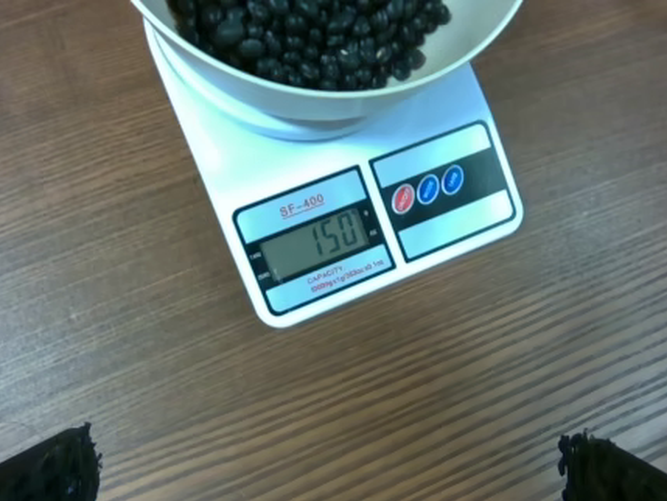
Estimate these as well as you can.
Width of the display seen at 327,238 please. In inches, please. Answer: approx. 0.8 inches
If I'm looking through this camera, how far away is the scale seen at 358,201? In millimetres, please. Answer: approx. 254 millimetres
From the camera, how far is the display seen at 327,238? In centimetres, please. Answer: approx. 25.1 centimetres
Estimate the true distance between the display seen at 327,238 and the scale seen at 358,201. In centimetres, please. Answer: approx. 2.5 centimetres
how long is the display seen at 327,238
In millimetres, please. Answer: approx. 50 millimetres
